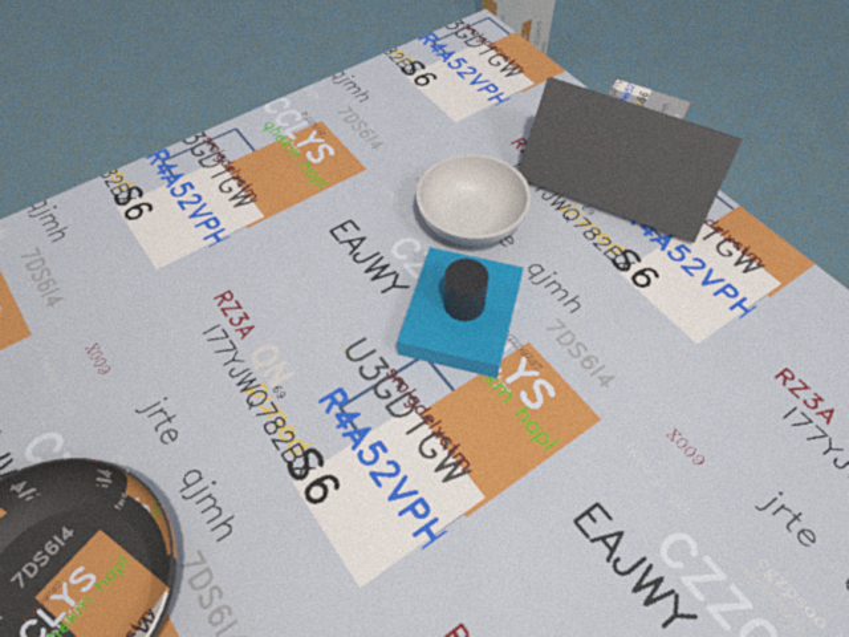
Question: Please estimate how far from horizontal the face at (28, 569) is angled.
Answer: approximately 0°

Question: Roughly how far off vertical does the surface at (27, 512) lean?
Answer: approximately 55°

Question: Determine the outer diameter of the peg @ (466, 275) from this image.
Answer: approximately 0.031 m

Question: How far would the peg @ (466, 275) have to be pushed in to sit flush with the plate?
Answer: approximately 0.035 m

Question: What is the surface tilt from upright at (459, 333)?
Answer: approximately 90°

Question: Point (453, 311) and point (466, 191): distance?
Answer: approximately 0.141 m

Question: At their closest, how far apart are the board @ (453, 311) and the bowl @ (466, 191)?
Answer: approximately 0.009 m

